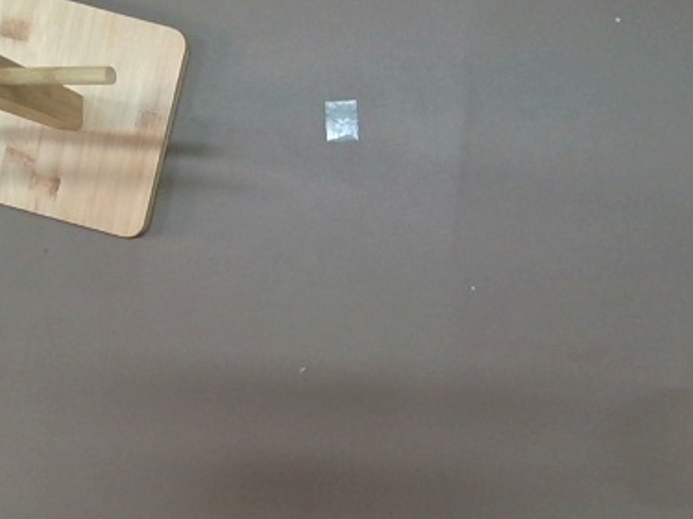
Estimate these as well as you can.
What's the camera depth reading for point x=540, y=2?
~54.8 centimetres
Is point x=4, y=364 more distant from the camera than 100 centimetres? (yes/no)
No
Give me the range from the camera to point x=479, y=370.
~55.7 centimetres
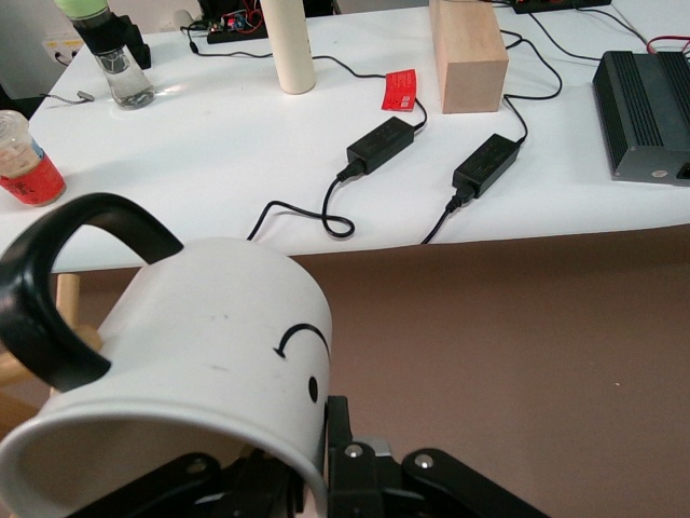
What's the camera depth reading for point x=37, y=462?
~12.2 centimetres
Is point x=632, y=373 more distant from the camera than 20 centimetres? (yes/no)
Yes
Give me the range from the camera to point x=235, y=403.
~10.6 centimetres
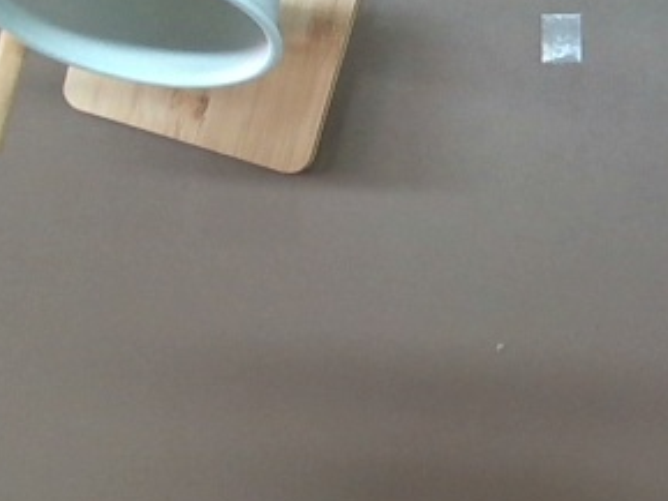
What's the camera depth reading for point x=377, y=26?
~55.4 centimetres
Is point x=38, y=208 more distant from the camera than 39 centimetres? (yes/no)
Yes
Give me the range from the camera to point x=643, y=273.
~53.2 centimetres
